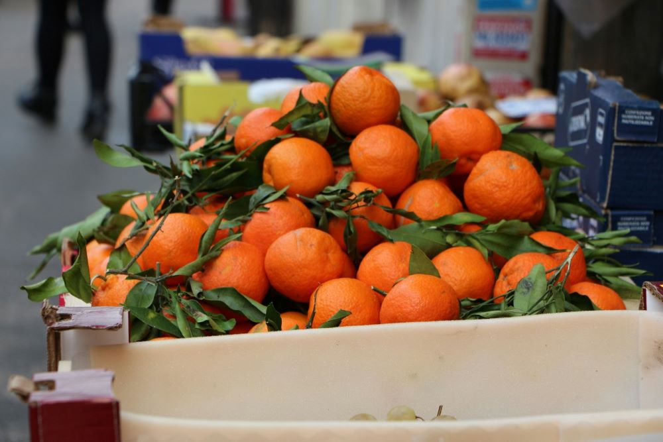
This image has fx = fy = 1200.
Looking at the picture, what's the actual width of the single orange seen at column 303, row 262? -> About 0.2 ft across.
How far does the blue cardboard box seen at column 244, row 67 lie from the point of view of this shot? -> Roughly 6.9 ft from the viewpoint.
